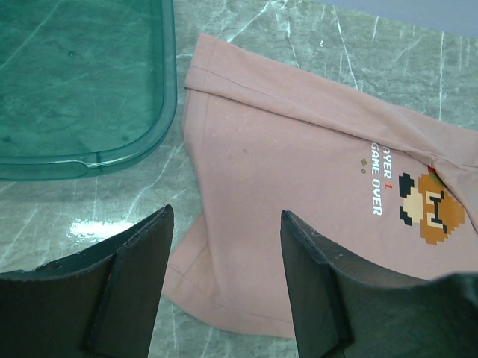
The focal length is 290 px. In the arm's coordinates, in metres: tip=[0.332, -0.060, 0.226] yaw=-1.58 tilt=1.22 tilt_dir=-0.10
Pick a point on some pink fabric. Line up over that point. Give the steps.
Pink fabric: at (281, 137)
Spot straight below the gripper: (188, 251)
Offset right in the image ~ 0.120 m
Offset up in the image ~ 0.162 m
Image right, in the arm's axes = (cos(yaw), sin(yaw)) = (cos(-1.58), sin(-1.58)) = (-0.009, -1.000)
Image up, in the arm's axes = (-sin(yaw), cos(yaw)) = (1.000, -0.009)
Move = offset right * image right + offset up * image up = 0.120 * (-0.009, -1.000) + 0.162 * (1.000, -0.009) = (0.161, -0.121) m
Target = tip + move = (0.332, -0.060) + (0.161, -0.121) = (0.493, -0.181) m
Distance to move = sqrt(0.161**2 + (-0.121)**2) = 0.201 m
Already lined up (within 0.02 m)? 0.201 >= 0.02, so no
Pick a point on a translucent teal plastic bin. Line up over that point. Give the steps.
Translucent teal plastic bin: at (88, 89)
Spot straight below the gripper: (188, 251)
Offset right in the image ~ -0.140 m
Offset up in the image ~ 0.196 m
Image right, in the arm's axes = (cos(yaw), sin(yaw)) = (cos(-1.58), sin(-1.58)) = (-0.009, -1.000)
Image up, in the arm's axes = (-sin(yaw), cos(yaw)) = (1.000, -0.009)
Move = offset right * image right + offset up * image up = -0.140 * (-0.009, -1.000) + 0.196 * (1.000, -0.009) = (0.197, 0.138) m
Target = tip + move = (0.332, -0.060) + (0.197, 0.138) = (0.529, 0.078) m
Distance to move = sqrt(0.197**2 + 0.138**2) = 0.241 m
Already lined up (within 0.02 m)? 0.241 >= 0.02, so no
